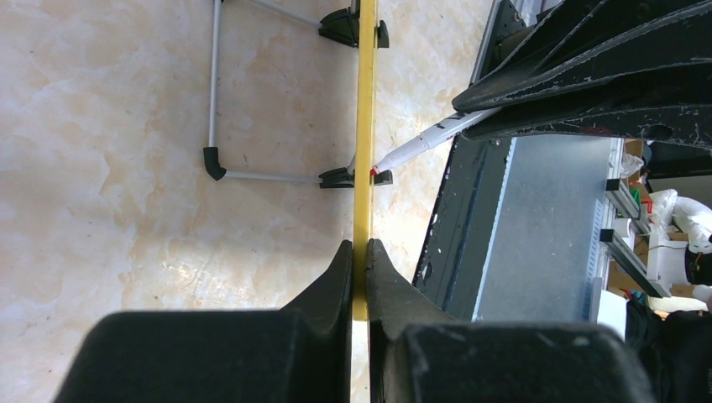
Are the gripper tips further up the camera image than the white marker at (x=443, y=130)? no
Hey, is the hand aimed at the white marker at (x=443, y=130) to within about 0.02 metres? no
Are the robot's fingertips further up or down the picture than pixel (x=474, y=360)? up
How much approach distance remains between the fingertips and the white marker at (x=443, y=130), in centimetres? approx. 6.0 centimetres
